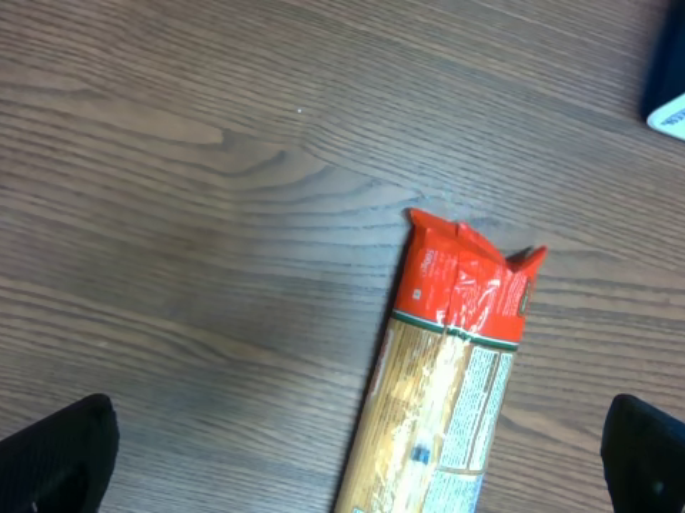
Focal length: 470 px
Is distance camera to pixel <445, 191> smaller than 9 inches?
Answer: No.
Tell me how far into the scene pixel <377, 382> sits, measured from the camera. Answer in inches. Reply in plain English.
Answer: Pixel <377, 382> sits 11 inches from the camera.
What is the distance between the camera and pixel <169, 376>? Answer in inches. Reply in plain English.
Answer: From the viewpoint of this photo, pixel <169, 376> is 11 inches away.
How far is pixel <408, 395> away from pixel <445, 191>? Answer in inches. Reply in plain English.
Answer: Between pixel <408, 395> and pixel <445, 191>, the distance is 5 inches.
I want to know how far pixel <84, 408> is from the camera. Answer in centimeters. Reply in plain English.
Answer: The camera is separated from pixel <84, 408> by 9 centimeters.
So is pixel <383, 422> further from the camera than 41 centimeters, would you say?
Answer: No.
